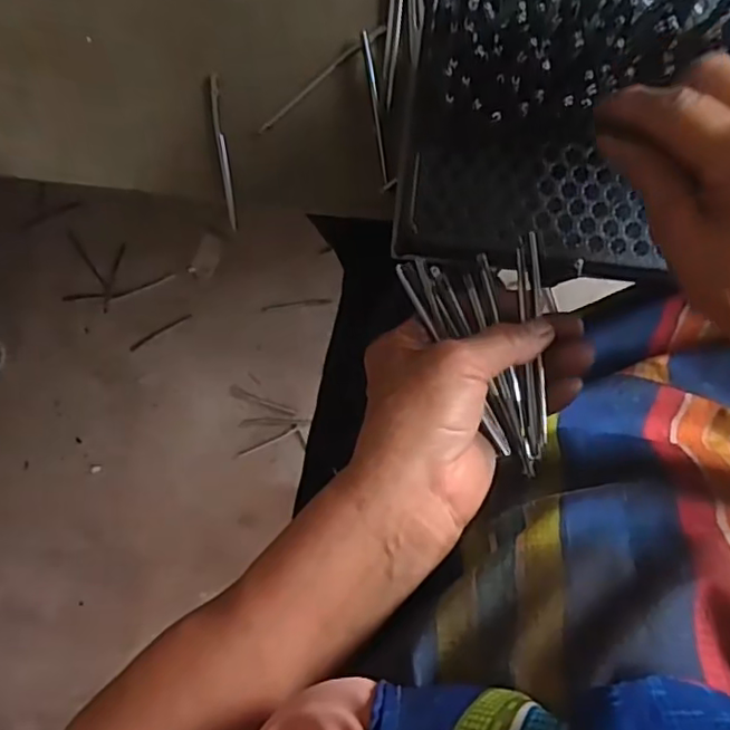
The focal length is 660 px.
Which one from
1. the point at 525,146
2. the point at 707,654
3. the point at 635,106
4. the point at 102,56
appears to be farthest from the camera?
the point at 102,56

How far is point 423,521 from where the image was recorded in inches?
11.00

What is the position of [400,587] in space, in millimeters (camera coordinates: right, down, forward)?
(15, 95, 283)

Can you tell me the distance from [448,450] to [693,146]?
0.150 meters

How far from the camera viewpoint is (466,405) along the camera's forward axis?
28.7cm

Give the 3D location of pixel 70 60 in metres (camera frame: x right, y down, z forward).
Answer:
(-0.202, -0.209, 0.456)

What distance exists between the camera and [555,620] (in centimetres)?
25.3

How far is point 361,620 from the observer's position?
28.2cm

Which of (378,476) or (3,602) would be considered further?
(3,602)

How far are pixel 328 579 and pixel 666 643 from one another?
5.03 inches

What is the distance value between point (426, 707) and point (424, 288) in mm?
187

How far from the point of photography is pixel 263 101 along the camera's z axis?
1.461 feet

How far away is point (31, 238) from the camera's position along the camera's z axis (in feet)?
3.201

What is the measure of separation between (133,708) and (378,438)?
151mm

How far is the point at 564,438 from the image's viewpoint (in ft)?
1.225

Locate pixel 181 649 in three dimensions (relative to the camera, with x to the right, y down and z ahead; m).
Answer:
(-0.078, 0.121, 0.283)

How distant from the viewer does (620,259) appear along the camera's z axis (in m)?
0.351

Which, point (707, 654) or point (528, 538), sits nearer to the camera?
point (707, 654)

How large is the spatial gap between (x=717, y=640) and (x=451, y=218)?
229 millimetres

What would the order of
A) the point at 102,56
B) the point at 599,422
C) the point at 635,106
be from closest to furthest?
the point at 635,106, the point at 599,422, the point at 102,56

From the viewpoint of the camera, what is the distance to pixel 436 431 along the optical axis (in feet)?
0.908

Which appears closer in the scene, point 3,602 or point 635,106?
point 635,106

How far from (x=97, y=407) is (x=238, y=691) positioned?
2.580 ft
